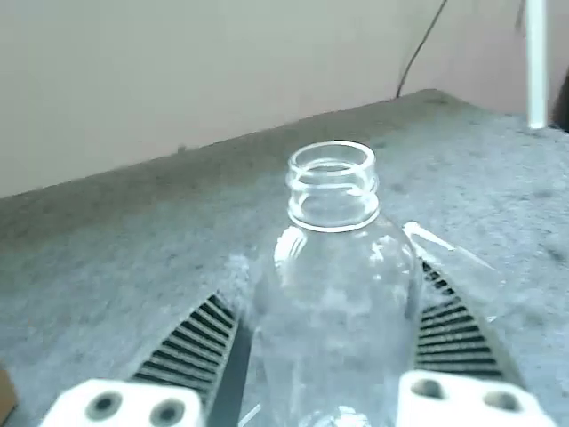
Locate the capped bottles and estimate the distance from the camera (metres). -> Not in frame
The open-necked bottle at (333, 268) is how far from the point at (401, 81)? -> Approximately 0.641 m
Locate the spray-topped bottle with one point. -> Not visible
